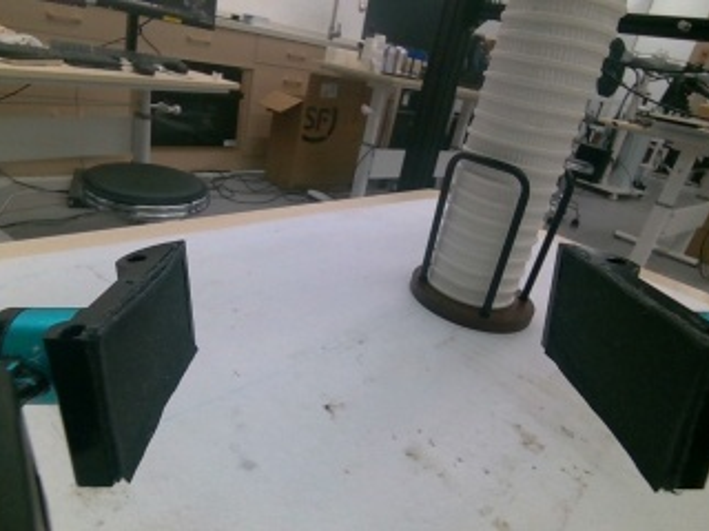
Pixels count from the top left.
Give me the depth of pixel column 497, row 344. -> 0.37 m
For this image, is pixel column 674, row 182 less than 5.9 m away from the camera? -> yes
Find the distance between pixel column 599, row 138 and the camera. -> 4.27 m
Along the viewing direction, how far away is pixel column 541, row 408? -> 0.31 m
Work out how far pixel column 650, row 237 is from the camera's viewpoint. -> 2.55 m
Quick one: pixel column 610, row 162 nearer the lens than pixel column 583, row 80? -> no
